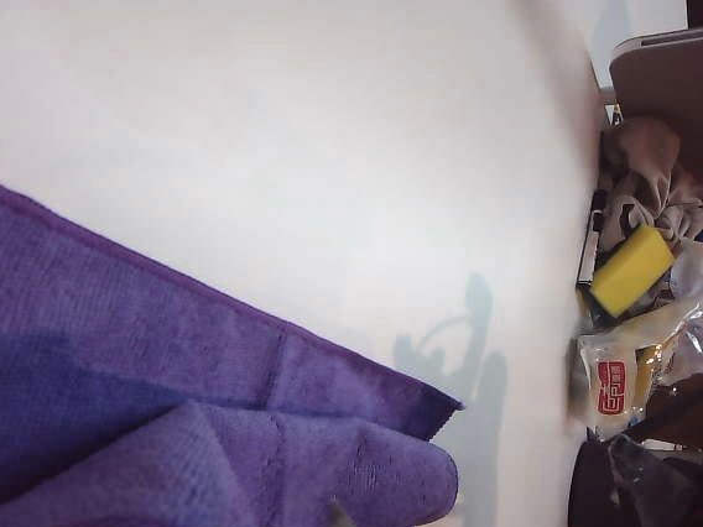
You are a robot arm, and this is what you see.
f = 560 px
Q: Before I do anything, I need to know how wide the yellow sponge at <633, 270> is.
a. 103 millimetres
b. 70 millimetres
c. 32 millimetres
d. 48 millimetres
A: b.
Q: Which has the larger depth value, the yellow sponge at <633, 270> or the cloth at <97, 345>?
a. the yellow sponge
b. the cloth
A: a.
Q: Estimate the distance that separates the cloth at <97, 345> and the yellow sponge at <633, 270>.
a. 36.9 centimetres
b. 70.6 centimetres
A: b.
